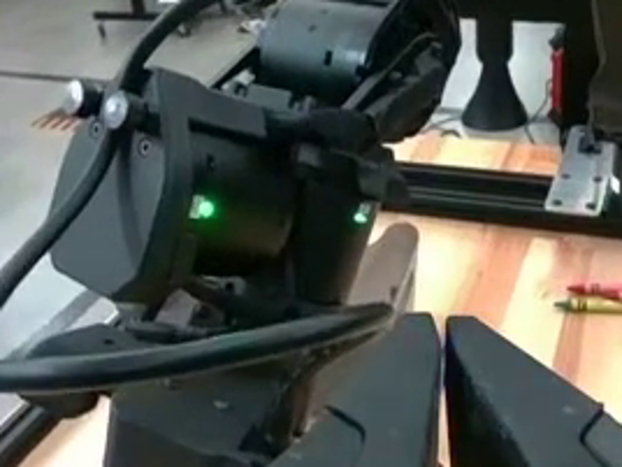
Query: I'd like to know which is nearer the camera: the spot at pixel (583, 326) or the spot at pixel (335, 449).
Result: the spot at pixel (335, 449)
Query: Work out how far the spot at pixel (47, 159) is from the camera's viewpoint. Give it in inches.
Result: 122.2 inches
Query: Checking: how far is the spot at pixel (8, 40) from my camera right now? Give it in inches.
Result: 181.9 inches
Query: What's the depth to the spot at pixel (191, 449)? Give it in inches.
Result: 10.0 inches
